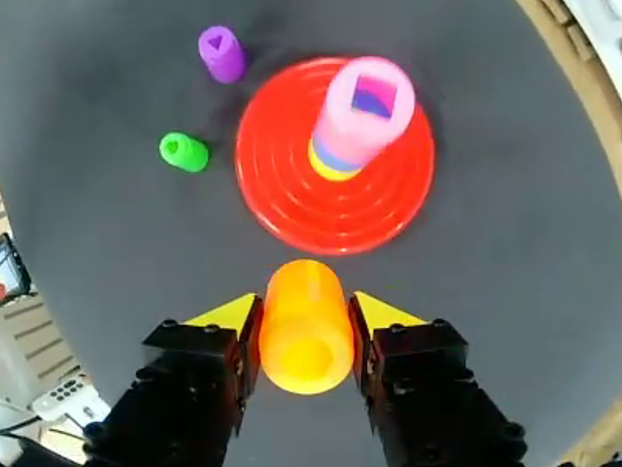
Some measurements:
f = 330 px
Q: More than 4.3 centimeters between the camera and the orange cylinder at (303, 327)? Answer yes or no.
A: Yes.
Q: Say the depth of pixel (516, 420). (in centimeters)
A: 29.4 centimeters or so.
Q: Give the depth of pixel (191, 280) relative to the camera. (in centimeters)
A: I'd estimate 28.8 centimeters.
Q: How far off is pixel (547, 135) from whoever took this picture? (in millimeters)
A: About 274 millimeters.
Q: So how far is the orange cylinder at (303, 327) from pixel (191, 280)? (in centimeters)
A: Close to 22.4 centimeters.
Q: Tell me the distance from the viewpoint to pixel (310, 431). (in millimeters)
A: The depth is 297 millimeters.
